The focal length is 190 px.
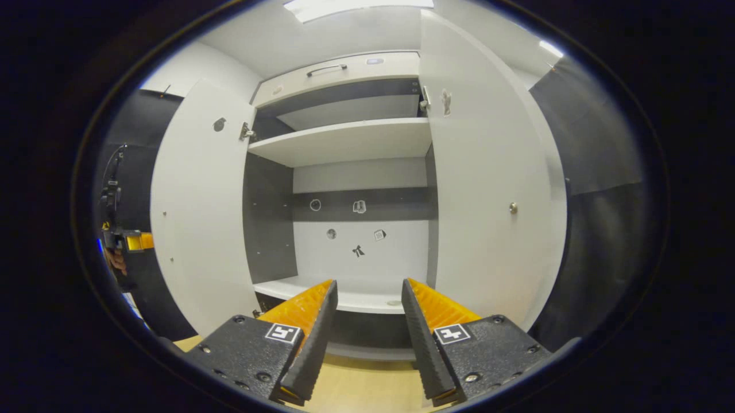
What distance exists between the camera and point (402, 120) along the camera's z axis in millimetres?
323

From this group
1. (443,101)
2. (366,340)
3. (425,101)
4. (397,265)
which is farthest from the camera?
(397,265)

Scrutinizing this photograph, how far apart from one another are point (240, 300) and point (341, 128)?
0.57 meters

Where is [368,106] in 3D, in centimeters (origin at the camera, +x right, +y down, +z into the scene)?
(-0.1, -36.1, 48.0)

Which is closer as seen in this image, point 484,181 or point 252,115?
point 484,181

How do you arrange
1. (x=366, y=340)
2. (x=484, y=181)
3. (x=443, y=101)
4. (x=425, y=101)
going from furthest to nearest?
1. (x=366, y=340)
2. (x=425, y=101)
3. (x=443, y=101)
4. (x=484, y=181)

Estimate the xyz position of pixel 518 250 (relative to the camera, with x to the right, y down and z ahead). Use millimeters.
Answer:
(93, 28, 84)

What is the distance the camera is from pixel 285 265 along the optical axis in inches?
24.09

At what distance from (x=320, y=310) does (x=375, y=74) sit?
0.51 metres

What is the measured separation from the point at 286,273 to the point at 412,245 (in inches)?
18.80

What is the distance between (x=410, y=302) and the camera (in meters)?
0.11

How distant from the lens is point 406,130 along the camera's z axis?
1.160ft

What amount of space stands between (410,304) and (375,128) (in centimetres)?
36.1

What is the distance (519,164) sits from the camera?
79 millimetres

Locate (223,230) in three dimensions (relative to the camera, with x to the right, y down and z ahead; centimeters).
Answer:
(-37.2, 5.6, 35.9)

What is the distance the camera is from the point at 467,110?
0.14 m

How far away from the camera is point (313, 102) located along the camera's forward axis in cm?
43.6

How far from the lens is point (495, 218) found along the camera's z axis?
0.388 feet

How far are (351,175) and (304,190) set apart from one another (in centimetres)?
19.8

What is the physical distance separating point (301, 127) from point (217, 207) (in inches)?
17.46

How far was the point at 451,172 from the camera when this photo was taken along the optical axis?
228 mm

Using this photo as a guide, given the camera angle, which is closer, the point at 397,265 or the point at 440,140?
the point at 440,140
